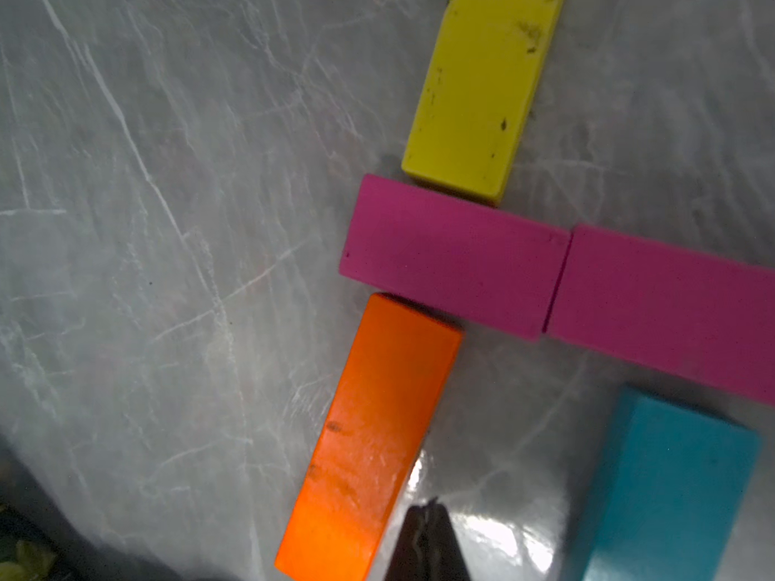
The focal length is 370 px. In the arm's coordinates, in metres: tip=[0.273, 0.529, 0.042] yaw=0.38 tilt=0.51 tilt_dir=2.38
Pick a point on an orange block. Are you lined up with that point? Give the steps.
Orange block: at (372, 444)
Spot straight below the gripper: (431, 482)
Gap right in the image: about -0.015 m
Gap up in the image: about 0.014 m
Image right, in the arm's axes = (cos(yaw), sin(yaw)) = (cos(0.38), sin(0.38)) = (0.929, 0.371)
Image up, in the arm's axes = (-sin(yaw), cos(yaw)) = (-0.371, 0.929)
Move = gap right * image right + gap up * image up = -0.015 * (0.929, 0.371) + 0.014 * (-0.371, 0.929) = (-0.019, 0.007) m
New position = tip + move = (0.273, 0.529) + (-0.019, 0.007) = (0.254, 0.536) m
Distance to move = sqrt((-0.019)^2 + 0.007^2) = 0.02025 m
Lined up (within 0.02 m)? 0.02025 >= 0.02, so no
